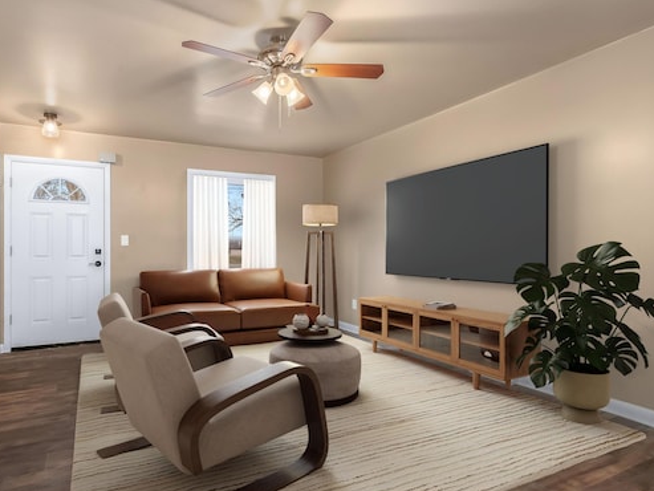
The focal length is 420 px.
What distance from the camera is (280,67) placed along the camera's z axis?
275cm

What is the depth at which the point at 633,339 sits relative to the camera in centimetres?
265

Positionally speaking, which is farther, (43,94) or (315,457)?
(43,94)

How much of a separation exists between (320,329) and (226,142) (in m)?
3.09

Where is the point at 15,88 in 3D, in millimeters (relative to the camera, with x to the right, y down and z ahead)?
(-2625, -1323, 3344)

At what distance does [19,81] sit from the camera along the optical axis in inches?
127

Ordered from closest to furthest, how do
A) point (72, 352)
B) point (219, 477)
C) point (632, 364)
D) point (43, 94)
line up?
point (219, 477)
point (632, 364)
point (43, 94)
point (72, 352)

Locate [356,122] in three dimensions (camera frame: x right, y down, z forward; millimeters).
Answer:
(295, -1306, 4585)

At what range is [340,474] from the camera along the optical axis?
79.4 inches

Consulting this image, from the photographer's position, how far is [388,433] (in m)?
2.51

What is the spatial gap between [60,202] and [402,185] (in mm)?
3841

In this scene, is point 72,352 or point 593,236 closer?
point 593,236

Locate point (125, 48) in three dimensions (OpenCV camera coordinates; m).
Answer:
(-1.37, -1.33, 2.76)

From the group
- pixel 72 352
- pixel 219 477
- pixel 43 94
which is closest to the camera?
pixel 219 477

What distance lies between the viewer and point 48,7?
2274mm

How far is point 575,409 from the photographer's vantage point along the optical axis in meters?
2.82

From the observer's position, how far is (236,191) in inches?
222

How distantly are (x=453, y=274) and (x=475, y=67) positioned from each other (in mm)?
1751

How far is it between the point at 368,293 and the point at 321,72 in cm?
313

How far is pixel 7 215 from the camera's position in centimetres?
424

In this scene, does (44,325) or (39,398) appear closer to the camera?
(39,398)

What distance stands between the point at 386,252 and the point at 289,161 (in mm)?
2093

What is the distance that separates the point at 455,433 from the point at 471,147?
2545 millimetres
